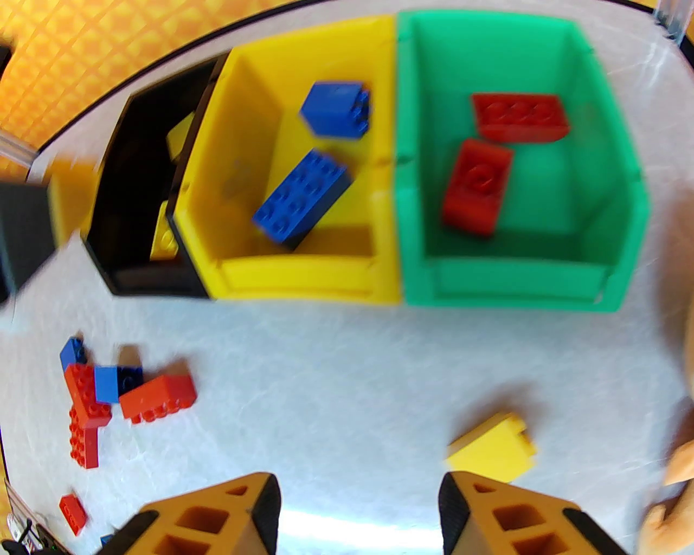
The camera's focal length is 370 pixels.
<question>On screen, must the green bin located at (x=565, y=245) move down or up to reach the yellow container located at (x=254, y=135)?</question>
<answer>up</answer>
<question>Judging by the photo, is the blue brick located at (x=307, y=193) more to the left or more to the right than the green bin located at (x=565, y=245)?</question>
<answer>left</answer>
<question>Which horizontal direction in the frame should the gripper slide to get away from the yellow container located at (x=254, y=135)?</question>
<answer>right</answer>
